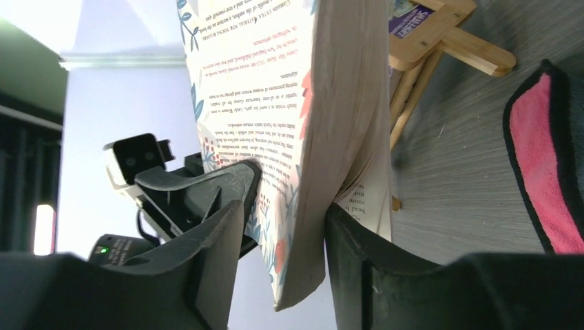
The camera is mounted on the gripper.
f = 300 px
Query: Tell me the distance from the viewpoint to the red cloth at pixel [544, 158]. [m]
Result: About 0.251 m.
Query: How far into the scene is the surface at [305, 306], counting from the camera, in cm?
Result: About 90.3 cm.
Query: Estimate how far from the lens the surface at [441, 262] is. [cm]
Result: About 42.8 cm.
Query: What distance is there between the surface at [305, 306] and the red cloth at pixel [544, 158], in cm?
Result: About 79.8 cm.
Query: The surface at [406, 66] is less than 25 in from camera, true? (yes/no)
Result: Yes.
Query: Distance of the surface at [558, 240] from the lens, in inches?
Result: About 9.4 in.
